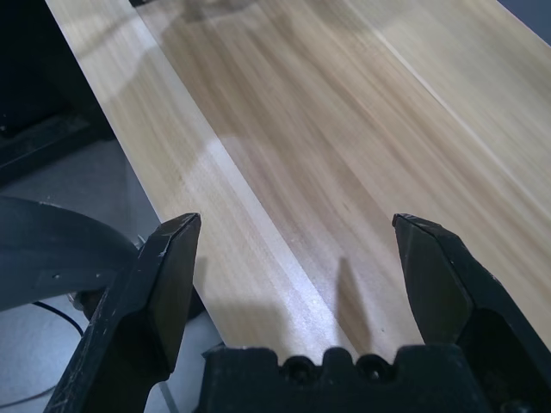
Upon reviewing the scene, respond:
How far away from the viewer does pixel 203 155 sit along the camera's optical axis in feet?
0.656

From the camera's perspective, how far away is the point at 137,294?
3.16 inches

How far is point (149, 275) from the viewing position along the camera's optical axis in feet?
0.283

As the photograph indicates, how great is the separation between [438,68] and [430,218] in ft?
0.362

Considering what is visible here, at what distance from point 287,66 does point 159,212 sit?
127mm

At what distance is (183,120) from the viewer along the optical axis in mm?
209

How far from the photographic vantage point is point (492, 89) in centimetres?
22.2

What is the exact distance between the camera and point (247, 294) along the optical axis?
170 mm

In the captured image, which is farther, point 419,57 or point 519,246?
point 419,57

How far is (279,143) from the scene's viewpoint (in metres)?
0.204

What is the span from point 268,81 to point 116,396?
0.196 metres

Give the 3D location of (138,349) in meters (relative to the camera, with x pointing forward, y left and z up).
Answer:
(0.080, 0.032, -0.035)

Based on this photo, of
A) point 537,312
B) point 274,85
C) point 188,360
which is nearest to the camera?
point 537,312

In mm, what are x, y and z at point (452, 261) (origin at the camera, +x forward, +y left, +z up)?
(90, -48, -15)

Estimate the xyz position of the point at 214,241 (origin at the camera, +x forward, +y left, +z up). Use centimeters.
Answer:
(18.0, 3.1, -2.0)

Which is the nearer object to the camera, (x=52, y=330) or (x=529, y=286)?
(x=529, y=286)

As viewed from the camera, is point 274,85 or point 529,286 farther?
point 274,85

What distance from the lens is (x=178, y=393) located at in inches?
26.13

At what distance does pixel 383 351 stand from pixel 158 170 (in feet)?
0.499

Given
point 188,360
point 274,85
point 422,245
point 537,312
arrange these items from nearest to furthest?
point 422,245 → point 537,312 → point 274,85 → point 188,360

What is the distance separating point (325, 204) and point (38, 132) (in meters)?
0.893

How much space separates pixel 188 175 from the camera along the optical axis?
0.639 feet

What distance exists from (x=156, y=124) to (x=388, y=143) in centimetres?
14.2
